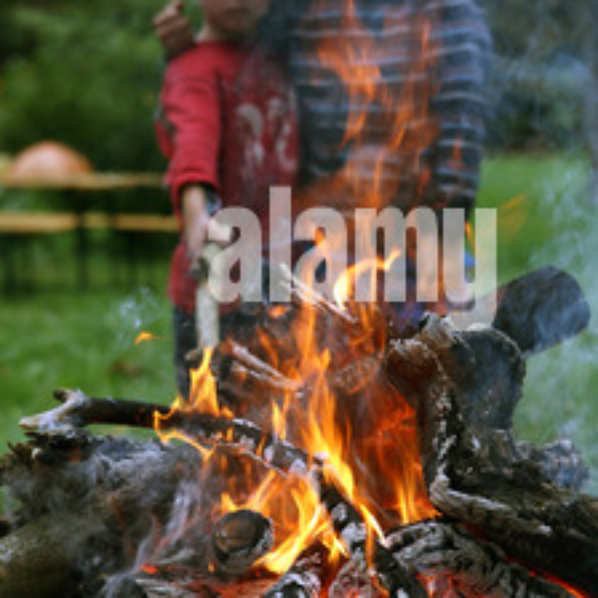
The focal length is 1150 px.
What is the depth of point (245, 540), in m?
2.604
